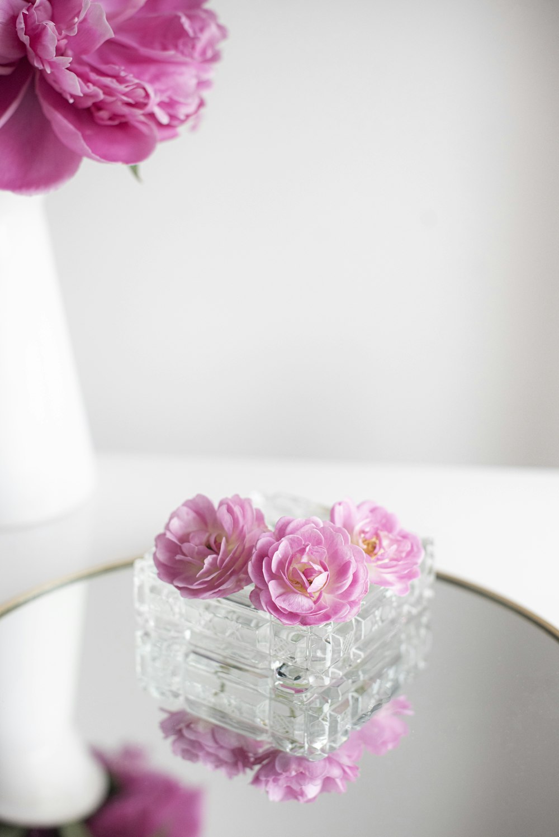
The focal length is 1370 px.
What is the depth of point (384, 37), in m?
0.88
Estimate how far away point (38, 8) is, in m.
0.65
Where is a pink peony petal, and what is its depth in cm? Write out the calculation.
Location: (94, 132)
Edges: (41, 105), (148, 156)
Size in pixels = √((148 - 41)² + (156 - 105)²) = 119 px
Actual size ≈ 5.9 cm
Distance from the camera = focal length × actual size / size in pixels = 1370 × 5.9 / 119 = 67.9 cm
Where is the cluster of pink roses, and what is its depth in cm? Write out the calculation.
Location: (287, 556)
Edges: (156, 549), (417, 564)
Size in pixels = √((417 - 156)² + (564 - 549)²) = 261 px
Actual size ≈ 11.1 cm
Distance from the camera = focal length × actual size / size in pixels = 1370 × 11.1 / 261 = 58.3 cm
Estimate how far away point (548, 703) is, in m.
0.61
